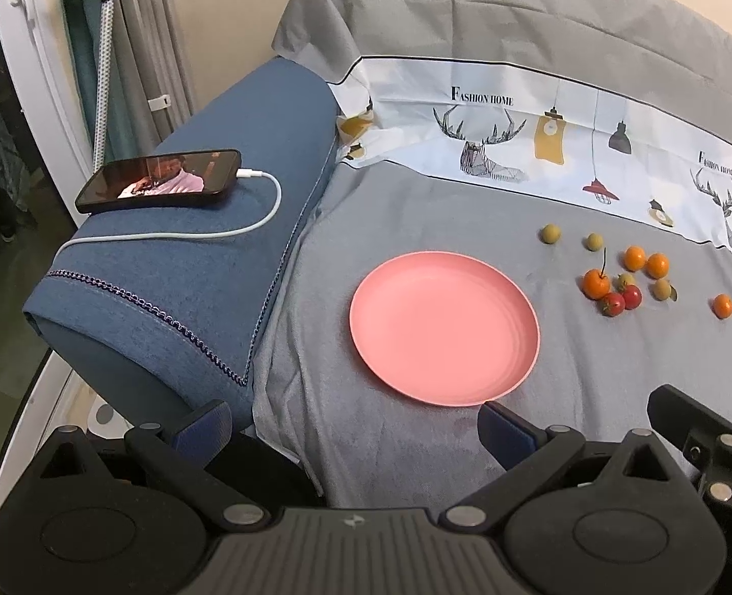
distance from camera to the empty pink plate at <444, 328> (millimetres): 397
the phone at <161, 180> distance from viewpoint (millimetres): 299
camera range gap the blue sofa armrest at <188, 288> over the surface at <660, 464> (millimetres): 198
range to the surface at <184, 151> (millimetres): 365
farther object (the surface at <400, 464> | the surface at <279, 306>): surface at <279, 306>
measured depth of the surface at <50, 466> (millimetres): 61
